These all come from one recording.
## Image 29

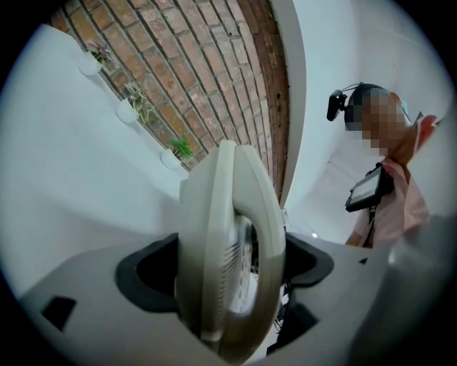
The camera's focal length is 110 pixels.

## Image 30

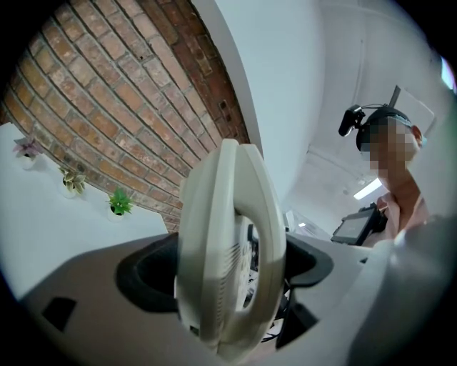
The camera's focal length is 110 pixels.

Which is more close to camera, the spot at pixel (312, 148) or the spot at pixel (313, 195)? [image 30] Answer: The spot at pixel (312, 148).
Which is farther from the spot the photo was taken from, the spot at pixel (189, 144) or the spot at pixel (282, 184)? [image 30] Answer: The spot at pixel (282, 184).
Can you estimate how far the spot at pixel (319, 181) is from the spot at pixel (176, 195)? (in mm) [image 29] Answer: 3231 millimetres.
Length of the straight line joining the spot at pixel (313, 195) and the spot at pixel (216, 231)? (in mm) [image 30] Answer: 3515 millimetres.
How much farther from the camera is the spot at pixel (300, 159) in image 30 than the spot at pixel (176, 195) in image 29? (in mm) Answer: 1428 millimetres.
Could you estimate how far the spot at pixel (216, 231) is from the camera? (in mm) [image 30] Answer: 60 millimetres.
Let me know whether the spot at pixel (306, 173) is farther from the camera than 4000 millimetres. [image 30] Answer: No.
